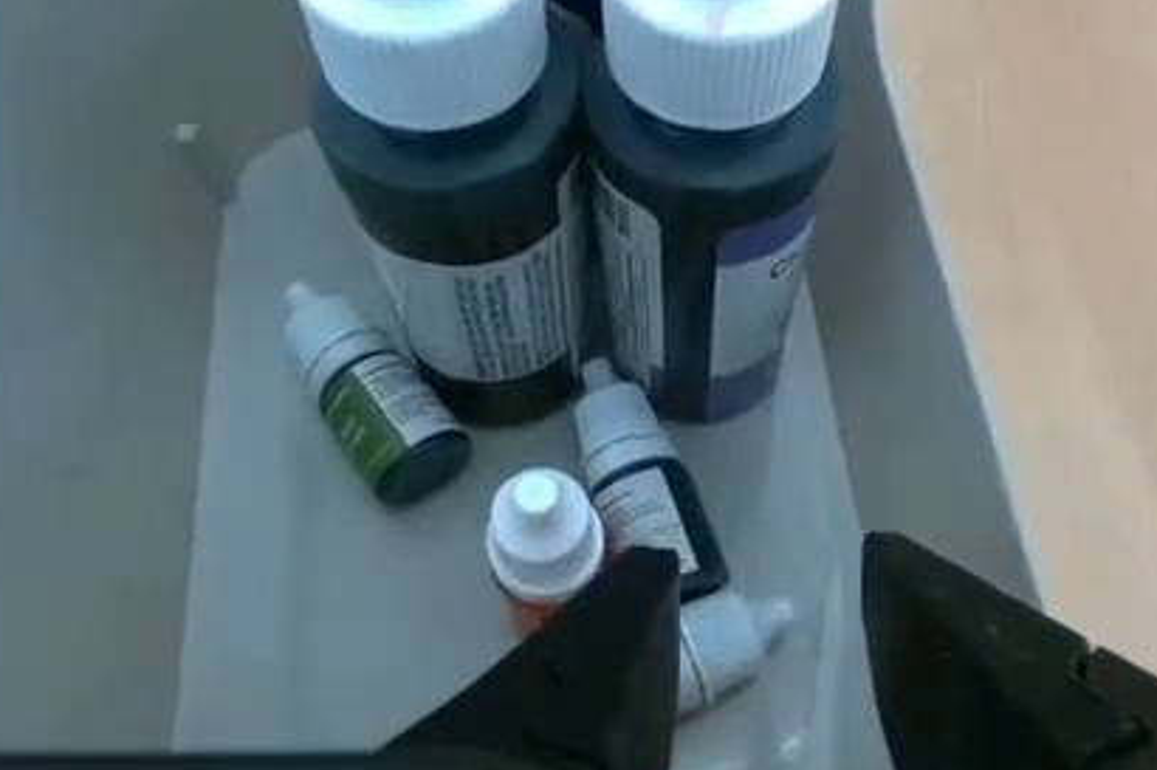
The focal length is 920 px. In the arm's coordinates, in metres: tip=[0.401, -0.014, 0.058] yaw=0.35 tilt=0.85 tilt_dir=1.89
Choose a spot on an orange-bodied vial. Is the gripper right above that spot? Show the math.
Orange-bodied vial: pixel (540, 545)
Where the gripper would land: (737, 664)
Error right in the picture ~ -0.030 m
Error up in the picture ~ 0.008 m
Picture right, in the arm's axes = (cos(yaw), sin(yaw)) = (cos(0.35), sin(0.35)) = (0.939, 0.343)
Picture up, in the arm's axes = (-sin(yaw), cos(yaw)) = (-0.343, 0.939)
Move = error right * picture right + error up * picture up = -0.030 * (0.939, 0.343) + 0.008 * (-0.343, 0.939) = (-0.031, -0.003) m
New position = tip + move = (0.401, -0.014) + (-0.031, -0.003) = (0.370, -0.017) m
Distance to move = sqrt((-0.031)**2 + (-0.003)**2) = 0.031 m
Lined up (within 0.02 m)? 0.031 >= 0.02, so no
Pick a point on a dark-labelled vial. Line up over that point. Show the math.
Dark-labelled vial: pixel (636, 486)
Where the gripper would land: (737, 664)
Error right in the picture ~ -0.018 m
Error up in the picture ~ 0.028 m
Picture right, in the arm's axes = (cos(yaw), sin(yaw)) = (cos(0.35), sin(0.35)) = (0.939, 0.343)
Picture up, in the arm's axes = (-sin(yaw), cos(yaw)) = (-0.343, 0.939)
Move = error right * picture right + error up * picture up = -0.018 * (0.939, 0.343) + 0.028 * (-0.343, 0.939) = (-0.027, 0.020) m
New position = tip + move = (0.401, -0.014) + (-0.027, 0.020) = (0.374, 0.006) m
Distance to move = sqrt((-0.027)**2 + 0.020**2) = 0.034 m
Lined up already (within 0.02 m)? 0.034 >= 0.02, so no
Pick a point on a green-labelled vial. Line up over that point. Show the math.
Green-labelled vial: pixel (365, 399)
Where the gripper would land: (737, 664)
Error right in the picture ~ -0.066 m
Error up in the picture ~ 0.043 m
Picture right, in the arm's axes = (cos(yaw), sin(yaw)) = (cos(0.35), sin(0.35)) = (0.939, 0.343)
Picture up, in the arm's axes = (-sin(yaw), cos(yaw)) = (-0.343, 0.939)
Move = error right * picture right + error up * picture up = -0.066 * (0.939, 0.343) + 0.043 * (-0.343, 0.939) = (-0.077, 0.018) m
New position = tip + move = (0.401, -0.014) + (-0.077, 0.018) = (0.324, 0.004) m
Distance to move = sqrt((-0.077)**2 + 0.018**2) = 0.079 m
Lined up already (within 0.02 m)? 0.079 >= 0.02, so no
